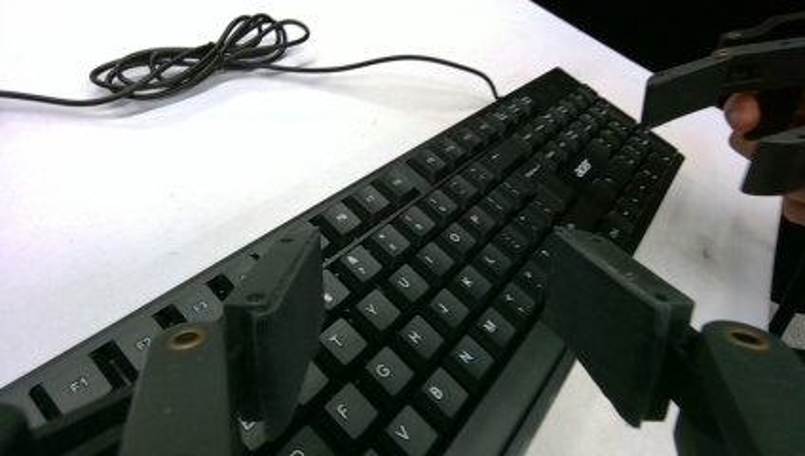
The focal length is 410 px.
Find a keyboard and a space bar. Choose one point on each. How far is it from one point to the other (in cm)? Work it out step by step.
Keyboard: pixel (439, 363), depth ≈ 15.8 cm
Space bar: pixel (490, 430), depth ≈ 14.6 cm
Difference across the image ≈ 2.6 cm
Depth difference = 15.8 − 14.6 = 1.2 cm
Total distance = √(difference across the image² + depth difference²) = √(2.6² + 1.2²) = 2.9 cm
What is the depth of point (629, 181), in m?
0.277
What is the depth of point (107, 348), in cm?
12.7
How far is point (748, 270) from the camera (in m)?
0.279
